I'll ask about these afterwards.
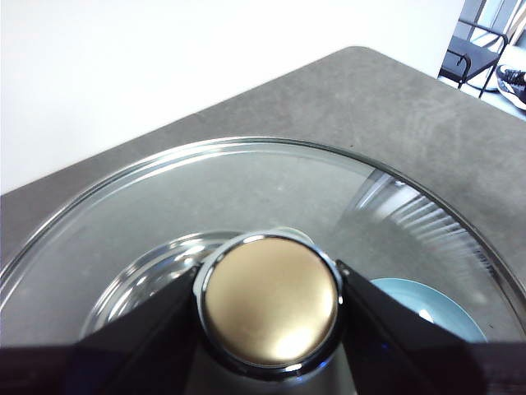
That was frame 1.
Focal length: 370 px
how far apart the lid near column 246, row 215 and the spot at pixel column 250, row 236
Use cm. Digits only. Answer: 9.4
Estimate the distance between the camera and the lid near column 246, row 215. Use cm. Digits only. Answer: 20.4
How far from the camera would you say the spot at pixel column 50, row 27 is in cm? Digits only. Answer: 52.3
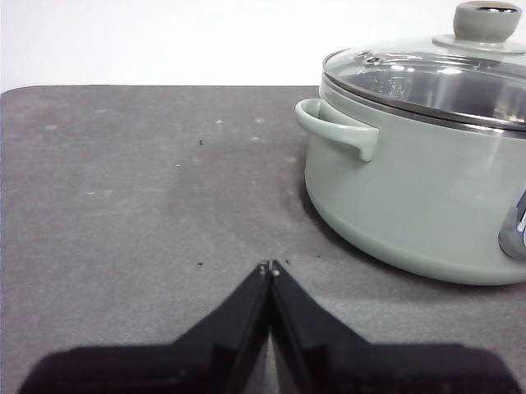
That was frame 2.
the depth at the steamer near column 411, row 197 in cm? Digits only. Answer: 25.3
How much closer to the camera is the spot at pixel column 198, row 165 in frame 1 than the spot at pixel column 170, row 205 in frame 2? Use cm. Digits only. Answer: 17.9
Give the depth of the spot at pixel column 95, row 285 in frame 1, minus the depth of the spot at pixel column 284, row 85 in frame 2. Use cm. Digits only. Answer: -59.3
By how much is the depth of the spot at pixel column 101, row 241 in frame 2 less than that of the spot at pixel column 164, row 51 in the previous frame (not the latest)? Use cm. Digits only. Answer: 34.5
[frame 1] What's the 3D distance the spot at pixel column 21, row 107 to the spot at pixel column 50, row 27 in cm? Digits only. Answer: 12.7
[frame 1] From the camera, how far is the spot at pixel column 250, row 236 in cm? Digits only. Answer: 11.1
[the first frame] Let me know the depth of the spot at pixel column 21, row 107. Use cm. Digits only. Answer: 56.1
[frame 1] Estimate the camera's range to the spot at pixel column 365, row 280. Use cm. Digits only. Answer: 11.3
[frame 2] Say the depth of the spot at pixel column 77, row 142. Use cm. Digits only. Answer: 48.6
